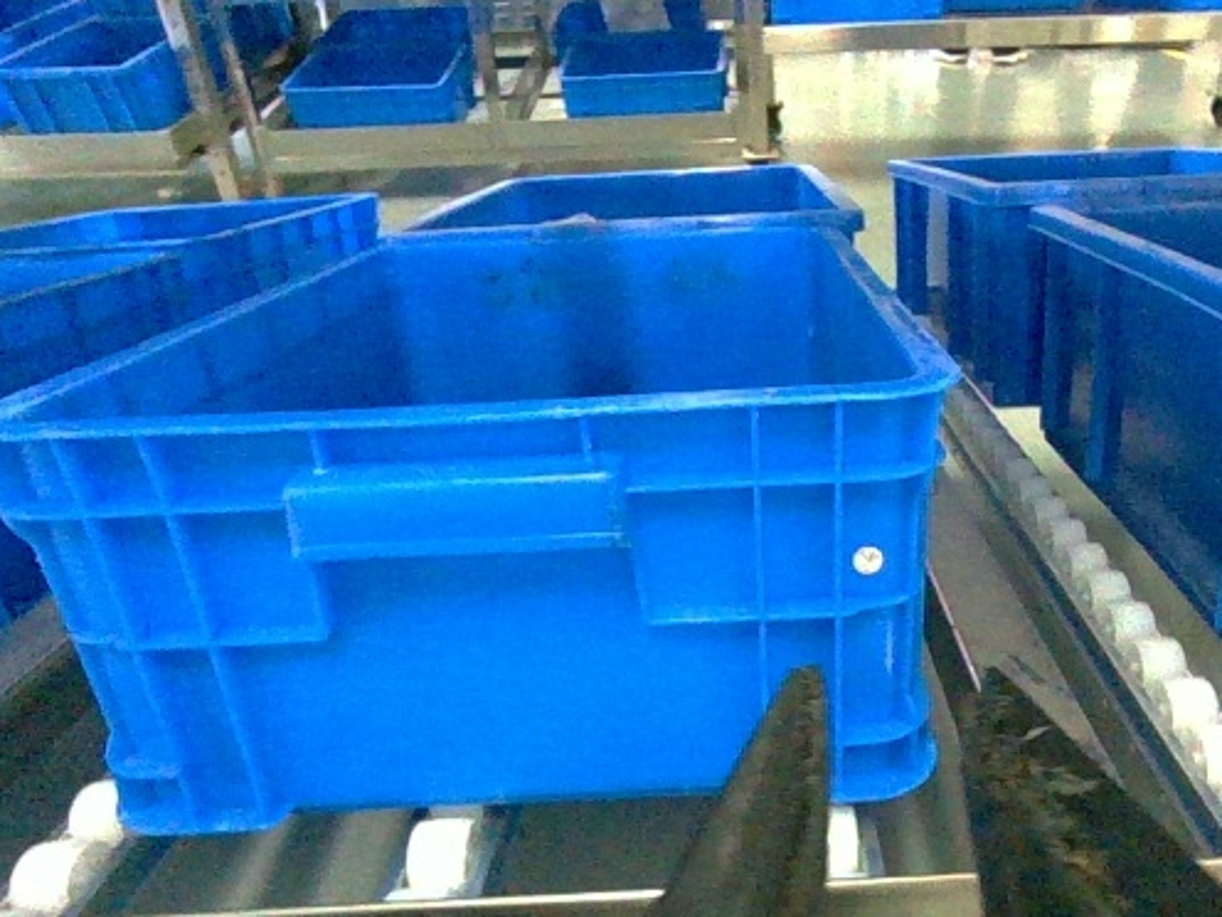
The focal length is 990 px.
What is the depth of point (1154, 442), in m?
0.561
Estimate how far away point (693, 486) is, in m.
0.305
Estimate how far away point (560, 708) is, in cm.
34.8
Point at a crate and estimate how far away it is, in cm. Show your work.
Location: (449, 573)
Edge pixels: (7, 525), (933, 480)
Size in the image = √((933 − 7)² + (525 − 480)²) = 927 px
Actual size ≈ 30.1 cm
Depth = focal length × actual size / size in the image = 990 × 30.1 / 927 = 32.1 cm
